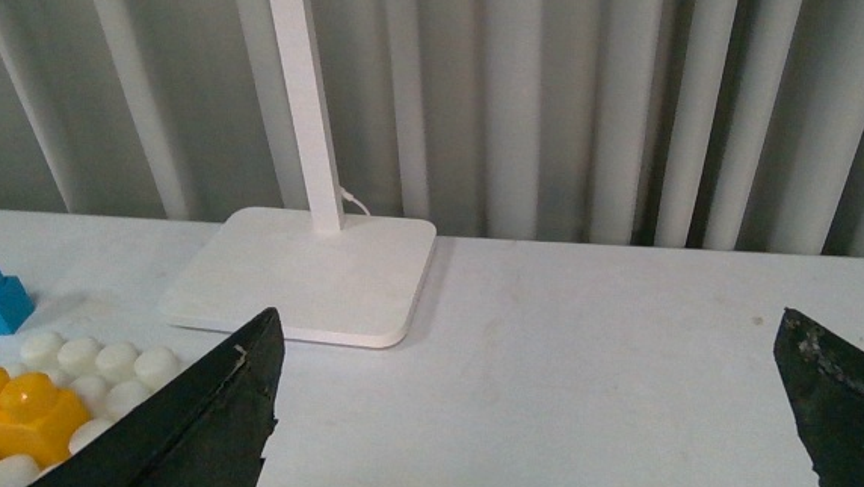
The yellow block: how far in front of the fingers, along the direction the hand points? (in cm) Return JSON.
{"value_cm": 15.3}

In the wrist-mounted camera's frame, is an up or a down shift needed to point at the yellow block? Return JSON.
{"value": "down"}

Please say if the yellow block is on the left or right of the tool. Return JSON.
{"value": "left"}

